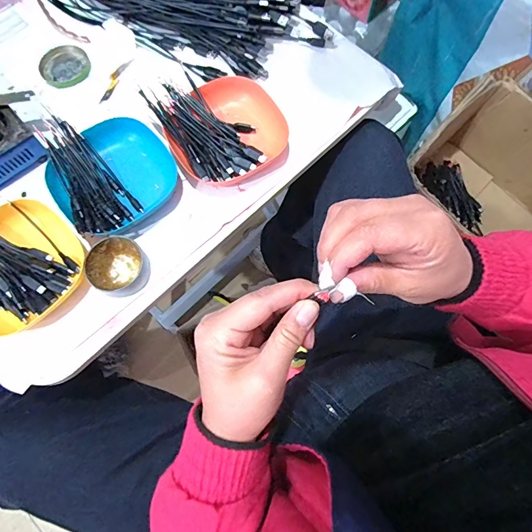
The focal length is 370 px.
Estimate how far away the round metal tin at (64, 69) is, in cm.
52.1
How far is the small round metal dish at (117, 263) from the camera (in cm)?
41.8
